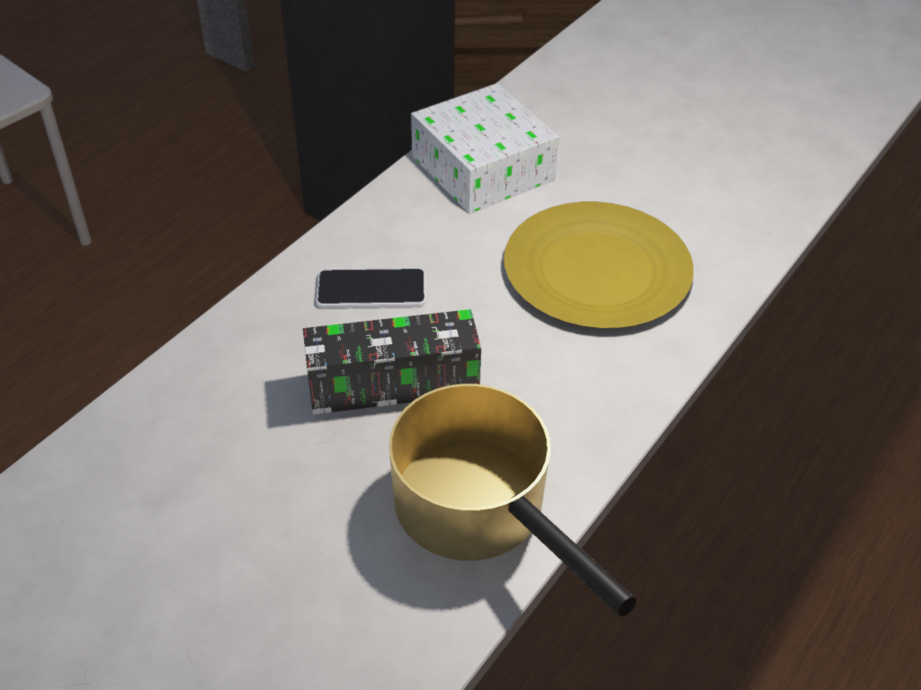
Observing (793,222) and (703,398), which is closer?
(793,222)

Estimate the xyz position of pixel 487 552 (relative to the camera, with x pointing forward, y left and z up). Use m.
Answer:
(1.190, -0.029, -0.220)

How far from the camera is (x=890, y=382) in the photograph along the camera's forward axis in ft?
8.750

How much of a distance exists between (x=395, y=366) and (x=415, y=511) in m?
0.200

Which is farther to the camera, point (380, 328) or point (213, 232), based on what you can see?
point (213, 232)

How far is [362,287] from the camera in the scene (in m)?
1.476

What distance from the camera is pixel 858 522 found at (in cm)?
238.7

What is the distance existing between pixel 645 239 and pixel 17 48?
110.37 inches

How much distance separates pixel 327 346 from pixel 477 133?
45.9 cm

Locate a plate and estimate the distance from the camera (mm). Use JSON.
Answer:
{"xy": [598, 264], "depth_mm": 1519}

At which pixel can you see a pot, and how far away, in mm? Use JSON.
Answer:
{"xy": [478, 470], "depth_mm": 1275}

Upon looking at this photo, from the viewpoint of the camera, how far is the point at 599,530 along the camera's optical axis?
236.5 centimetres

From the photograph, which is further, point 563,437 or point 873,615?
point 873,615

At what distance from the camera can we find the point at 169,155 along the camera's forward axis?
3.249m

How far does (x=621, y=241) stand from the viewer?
5.096 ft

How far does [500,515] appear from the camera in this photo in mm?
1144

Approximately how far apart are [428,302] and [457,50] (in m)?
2.207

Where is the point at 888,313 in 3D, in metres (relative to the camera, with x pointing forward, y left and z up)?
(2.830, -1.073, 0.080)

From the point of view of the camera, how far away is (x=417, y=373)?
1.314 m
